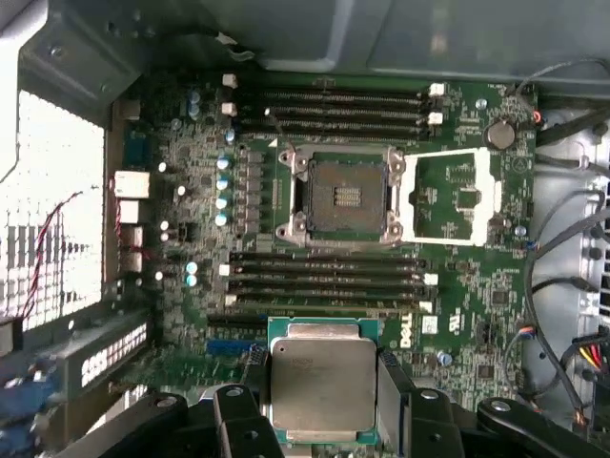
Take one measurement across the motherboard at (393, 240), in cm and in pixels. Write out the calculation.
True size ~ 28.6 cm
Edge pixels: (150, 226), (526, 249)
Apparent size = sqrt((526 - 150)**2 + (249 - 226)**2) = 377 px
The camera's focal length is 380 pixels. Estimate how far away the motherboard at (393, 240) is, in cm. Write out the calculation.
Distance from the camera = focal length * true size / apparent size = 380 * 28.6 / 377 = 28.8 cm
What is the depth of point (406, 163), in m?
0.27
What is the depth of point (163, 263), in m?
0.28
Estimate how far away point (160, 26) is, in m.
0.22
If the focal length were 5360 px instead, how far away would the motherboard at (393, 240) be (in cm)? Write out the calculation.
Distance from the camera = focal length * true size / apparent size = 5360 * 28.6 / 377 = 406.6 cm
